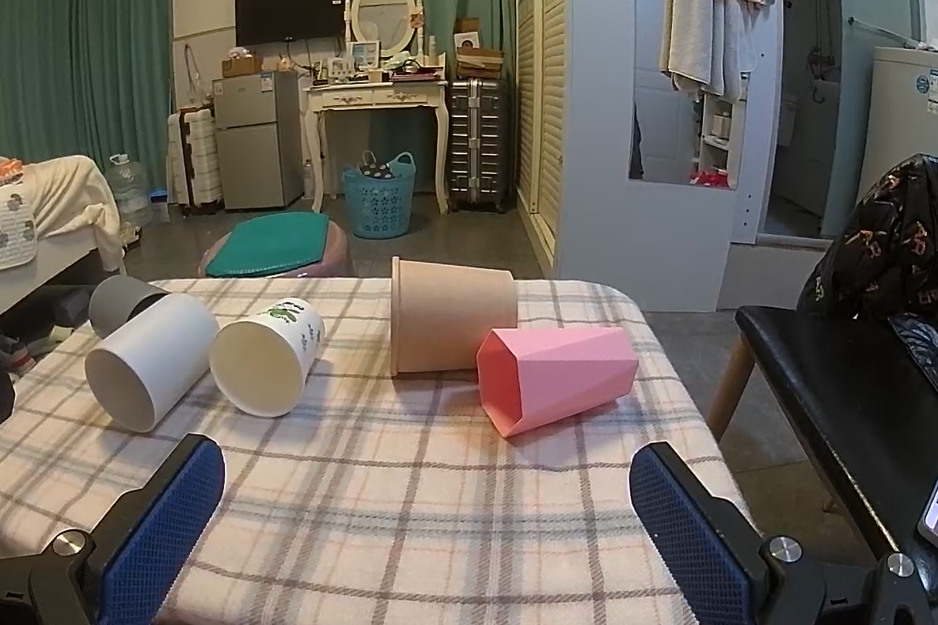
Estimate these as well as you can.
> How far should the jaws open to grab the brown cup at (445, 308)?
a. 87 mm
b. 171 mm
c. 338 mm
a
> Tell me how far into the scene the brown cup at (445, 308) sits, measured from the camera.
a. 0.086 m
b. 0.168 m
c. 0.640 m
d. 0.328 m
d
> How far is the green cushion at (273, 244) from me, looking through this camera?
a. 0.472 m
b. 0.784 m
b
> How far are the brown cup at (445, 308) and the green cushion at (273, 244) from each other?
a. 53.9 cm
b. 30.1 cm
a
